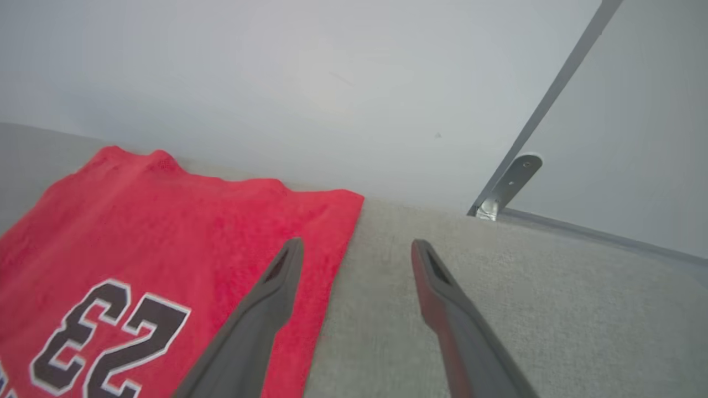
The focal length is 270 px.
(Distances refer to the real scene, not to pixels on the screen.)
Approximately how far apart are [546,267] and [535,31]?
23.2 cm

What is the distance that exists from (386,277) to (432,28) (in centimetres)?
26.2

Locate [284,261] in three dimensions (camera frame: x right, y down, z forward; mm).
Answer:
(-24, 15, 93)

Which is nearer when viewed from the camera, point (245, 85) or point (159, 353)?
point (159, 353)

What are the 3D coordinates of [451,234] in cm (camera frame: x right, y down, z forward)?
(9.4, 1.4, 26.2)

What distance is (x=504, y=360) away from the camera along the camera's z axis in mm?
61

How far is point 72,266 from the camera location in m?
0.24

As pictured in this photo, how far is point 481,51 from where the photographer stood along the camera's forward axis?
0.29m

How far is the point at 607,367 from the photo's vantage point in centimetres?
19.3

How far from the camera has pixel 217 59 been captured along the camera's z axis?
1.235 feet

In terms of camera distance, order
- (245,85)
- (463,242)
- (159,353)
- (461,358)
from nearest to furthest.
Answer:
(461,358), (159,353), (463,242), (245,85)

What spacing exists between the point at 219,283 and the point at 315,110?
0.29 metres

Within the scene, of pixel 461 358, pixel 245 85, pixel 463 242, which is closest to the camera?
pixel 461 358

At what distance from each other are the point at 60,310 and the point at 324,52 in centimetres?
37.5

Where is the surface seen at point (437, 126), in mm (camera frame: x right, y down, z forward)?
(115, -129, 379)

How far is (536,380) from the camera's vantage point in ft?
0.61

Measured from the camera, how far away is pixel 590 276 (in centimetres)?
23.7

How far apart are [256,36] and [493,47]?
280 millimetres

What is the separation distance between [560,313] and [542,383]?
61mm

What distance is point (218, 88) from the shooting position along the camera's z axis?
1.367 ft

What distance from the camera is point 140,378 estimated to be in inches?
7.45

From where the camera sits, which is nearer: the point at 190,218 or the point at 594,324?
the point at 594,324

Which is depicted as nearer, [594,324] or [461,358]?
[461,358]
